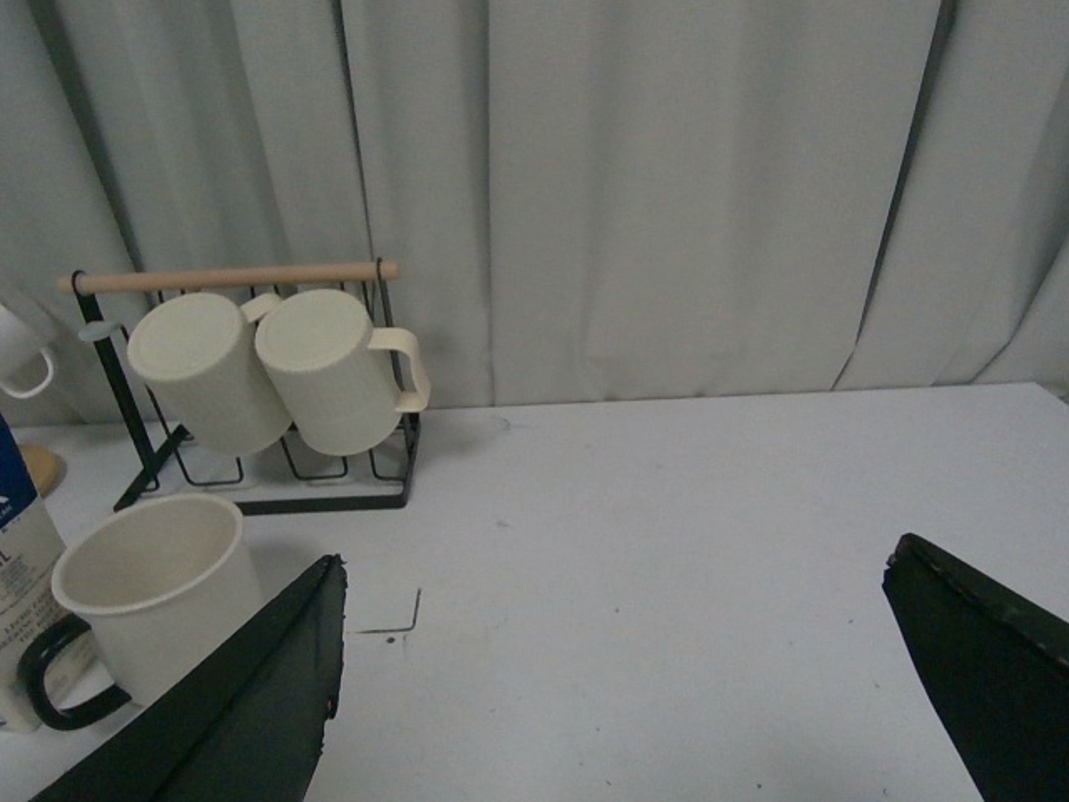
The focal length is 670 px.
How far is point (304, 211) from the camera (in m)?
0.512
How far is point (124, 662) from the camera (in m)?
0.339
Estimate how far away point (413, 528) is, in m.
0.502
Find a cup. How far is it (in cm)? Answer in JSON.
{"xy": [321, 350], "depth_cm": 42.5}
